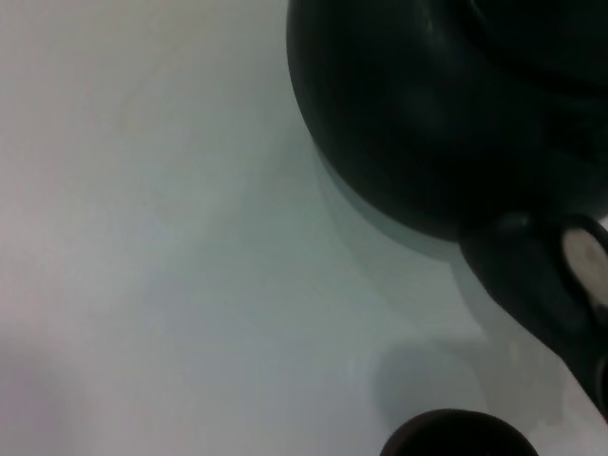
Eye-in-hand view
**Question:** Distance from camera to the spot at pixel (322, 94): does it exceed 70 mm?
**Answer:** Yes.

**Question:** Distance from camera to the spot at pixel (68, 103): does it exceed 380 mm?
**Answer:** No.

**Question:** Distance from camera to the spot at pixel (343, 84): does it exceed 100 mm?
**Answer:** Yes.

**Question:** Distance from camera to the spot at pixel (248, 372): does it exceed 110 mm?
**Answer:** Yes.

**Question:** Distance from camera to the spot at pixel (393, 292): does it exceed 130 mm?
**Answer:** Yes.

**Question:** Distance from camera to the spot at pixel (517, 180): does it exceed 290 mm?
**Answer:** No.

